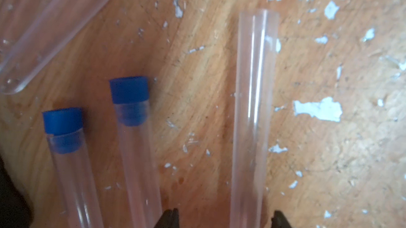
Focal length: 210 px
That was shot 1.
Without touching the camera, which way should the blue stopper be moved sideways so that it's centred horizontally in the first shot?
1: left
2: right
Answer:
2
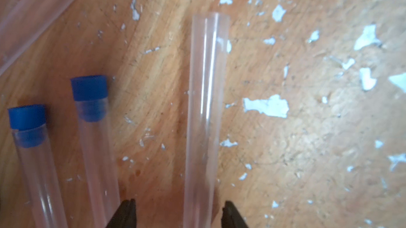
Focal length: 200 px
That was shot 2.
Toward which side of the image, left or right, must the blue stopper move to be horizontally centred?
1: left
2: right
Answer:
2
